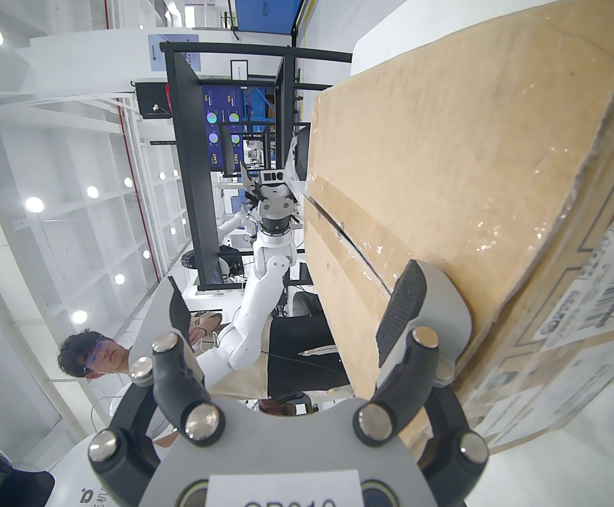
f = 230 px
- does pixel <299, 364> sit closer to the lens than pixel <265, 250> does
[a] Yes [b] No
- b
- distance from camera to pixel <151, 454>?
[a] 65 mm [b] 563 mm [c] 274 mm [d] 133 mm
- a
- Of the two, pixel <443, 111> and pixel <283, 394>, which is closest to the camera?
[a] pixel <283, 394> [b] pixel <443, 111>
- b
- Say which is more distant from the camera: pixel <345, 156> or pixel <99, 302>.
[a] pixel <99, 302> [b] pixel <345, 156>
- a
